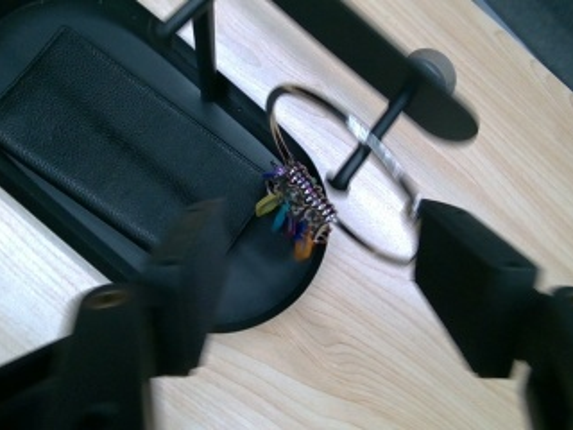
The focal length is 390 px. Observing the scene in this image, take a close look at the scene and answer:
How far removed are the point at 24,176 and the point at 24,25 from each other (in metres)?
0.11

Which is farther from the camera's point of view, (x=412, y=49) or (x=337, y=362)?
(x=412, y=49)

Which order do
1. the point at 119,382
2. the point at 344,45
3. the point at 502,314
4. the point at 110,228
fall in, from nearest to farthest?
1. the point at 119,382
2. the point at 502,314
3. the point at 344,45
4. the point at 110,228

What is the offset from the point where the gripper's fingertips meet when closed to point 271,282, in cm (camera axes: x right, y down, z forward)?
(-2.1, 4.2, 18.0)

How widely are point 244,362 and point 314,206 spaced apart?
0.13 metres

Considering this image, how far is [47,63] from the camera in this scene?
284 millimetres

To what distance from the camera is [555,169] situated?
0.34 meters

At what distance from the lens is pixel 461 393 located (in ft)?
1.02

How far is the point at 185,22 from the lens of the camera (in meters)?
0.18

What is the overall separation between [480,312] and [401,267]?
242mm

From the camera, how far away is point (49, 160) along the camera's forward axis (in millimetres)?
277

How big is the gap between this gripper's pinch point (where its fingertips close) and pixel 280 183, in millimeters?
173

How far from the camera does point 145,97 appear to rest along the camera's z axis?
0.29m

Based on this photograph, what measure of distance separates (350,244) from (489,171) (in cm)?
14.0

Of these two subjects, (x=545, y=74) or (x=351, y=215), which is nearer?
(x=351, y=215)

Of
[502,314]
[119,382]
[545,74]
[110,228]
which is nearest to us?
[119,382]

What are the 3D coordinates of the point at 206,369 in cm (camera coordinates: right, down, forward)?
(-5.8, 11.3, 28.3)

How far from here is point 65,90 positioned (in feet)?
0.93

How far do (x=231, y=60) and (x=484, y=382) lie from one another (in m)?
0.33

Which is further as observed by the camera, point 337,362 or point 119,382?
point 337,362

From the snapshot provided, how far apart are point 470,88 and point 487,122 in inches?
1.31

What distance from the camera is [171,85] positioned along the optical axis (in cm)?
29.5

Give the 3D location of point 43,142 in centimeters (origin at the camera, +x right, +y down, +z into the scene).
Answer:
(-17.4, -5.2, 27.8)

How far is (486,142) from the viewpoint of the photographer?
332mm

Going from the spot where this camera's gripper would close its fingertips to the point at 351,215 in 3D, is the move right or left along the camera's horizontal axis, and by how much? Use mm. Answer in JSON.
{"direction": "right", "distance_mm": 42}

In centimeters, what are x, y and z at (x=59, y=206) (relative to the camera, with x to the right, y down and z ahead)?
(-16.1, -0.6, 27.6)

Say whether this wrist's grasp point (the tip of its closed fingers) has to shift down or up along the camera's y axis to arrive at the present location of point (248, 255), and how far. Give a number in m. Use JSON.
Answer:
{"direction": "down", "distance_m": 0.022}
